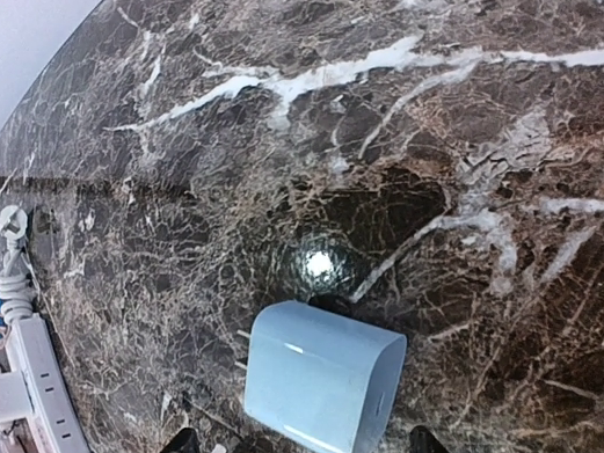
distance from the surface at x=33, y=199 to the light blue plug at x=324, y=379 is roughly 342 mm
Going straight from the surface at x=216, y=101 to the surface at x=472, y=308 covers 133 mm.
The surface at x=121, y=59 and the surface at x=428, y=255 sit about 217 mm from each other.
